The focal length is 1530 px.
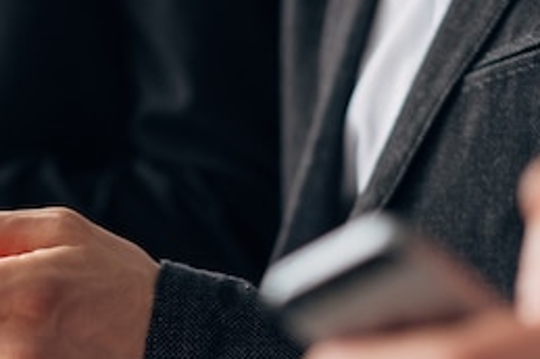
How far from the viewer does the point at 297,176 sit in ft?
3.32

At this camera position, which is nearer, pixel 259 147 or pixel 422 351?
pixel 422 351

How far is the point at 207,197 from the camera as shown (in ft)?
3.95

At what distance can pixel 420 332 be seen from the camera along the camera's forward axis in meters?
0.43

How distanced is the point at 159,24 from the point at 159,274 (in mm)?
500

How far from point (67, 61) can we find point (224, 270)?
22 centimetres

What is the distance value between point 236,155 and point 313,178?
0.25 meters

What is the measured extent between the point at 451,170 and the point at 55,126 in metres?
0.48

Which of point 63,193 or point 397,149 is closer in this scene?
point 397,149

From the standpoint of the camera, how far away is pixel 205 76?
121 centimetres

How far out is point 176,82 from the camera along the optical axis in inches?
47.7

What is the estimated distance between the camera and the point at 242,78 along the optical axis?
4.07ft

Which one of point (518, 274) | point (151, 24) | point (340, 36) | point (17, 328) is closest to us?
point (17, 328)

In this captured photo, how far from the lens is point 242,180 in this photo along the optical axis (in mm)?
1222

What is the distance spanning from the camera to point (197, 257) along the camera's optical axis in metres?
1.20

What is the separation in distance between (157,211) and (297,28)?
0.59 feet

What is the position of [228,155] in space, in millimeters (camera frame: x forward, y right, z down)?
(1232, -34, -19)

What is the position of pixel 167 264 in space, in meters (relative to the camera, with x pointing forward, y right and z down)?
(0.76, -0.05, 0.04)

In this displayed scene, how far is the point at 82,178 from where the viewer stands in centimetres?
123

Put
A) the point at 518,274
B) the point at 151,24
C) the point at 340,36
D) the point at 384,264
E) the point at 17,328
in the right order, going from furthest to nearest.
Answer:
1. the point at 151,24
2. the point at 340,36
3. the point at 518,274
4. the point at 17,328
5. the point at 384,264

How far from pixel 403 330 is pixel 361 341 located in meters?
0.01

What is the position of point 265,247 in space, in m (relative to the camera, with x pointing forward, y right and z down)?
(1.24, 0.00, 0.05)
